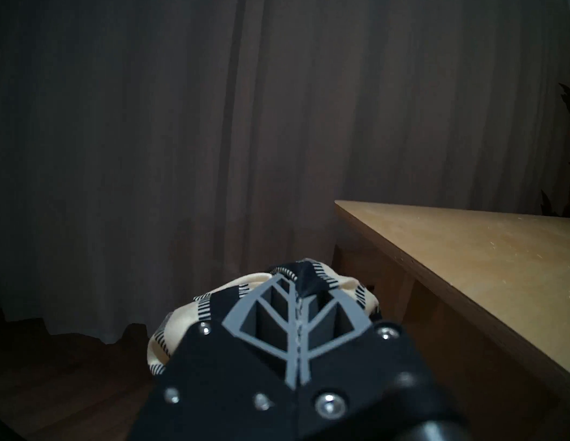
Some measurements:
> Could you work out the distance between the point at (x=120, y=55) and the wooden table at pixel (x=522, y=272)? Reply in plain English.
The Euclidean distance from the point at (x=120, y=55) to the wooden table at pixel (x=522, y=272) measures 108.4 centimeters.
> Find the depth of the wooden table at pixel (x=522, y=272). Reply in plain English.
The camera's distance to the wooden table at pixel (x=522, y=272) comes out to 24.3 centimeters.
> Could you work out the distance between the point at (x=544, y=129) and the point at (x=436, y=122)? Reply in plain English.
The segment joining the point at (x=544, y=129) and the point at (x=436, y=122) has a length of 77.7 centimeters.
> Give me the direct distance from the point at (x=399, y=152) to the point at (x=533, y=191). Reply in plain English.
From the point at (x=399, y=152) to the point at (x=533, y=191) it is 94.5 centimeters.
